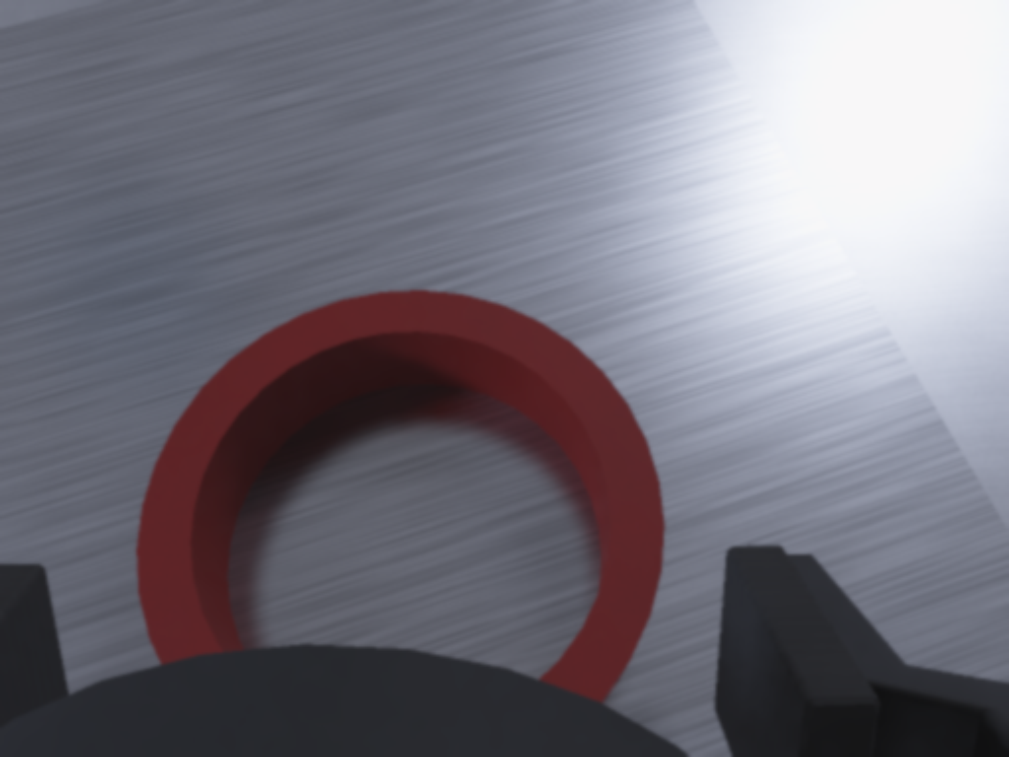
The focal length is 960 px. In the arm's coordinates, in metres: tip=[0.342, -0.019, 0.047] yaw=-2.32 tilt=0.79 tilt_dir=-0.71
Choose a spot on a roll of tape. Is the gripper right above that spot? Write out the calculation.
Roll of tape: at (377, 359)
Going straight down, the gripper lands at: (443, 718)
Error right in the picture: about -0.013 m
Error up in the picture: about 0.070 m
Picture right, in the arm's axes = (cos(yaw), sin(yaw)) = (cos(-2.32), sin(-2.32)) = (-0.681, -0.732)
Picture up, in the arm's axes = (-sin(yaw), cos(yaw)) = (0.732, -0.681)
Move = error right * picture right + error up * picture up = -0.013 * (-0.681, -0.732) + 0.070 * (0.732, -0.681) = (0.060, -0.038) m
Target = tip + move = (0.342, -0.019) + (0.060, -0.038) = (0.402, -0.057) m
Length of the move = sqrt(0.060^2 + (-0.038)^2) = 0.071 m
Lined up (within 0.02 m)? 0.071 >= 0.02, so no
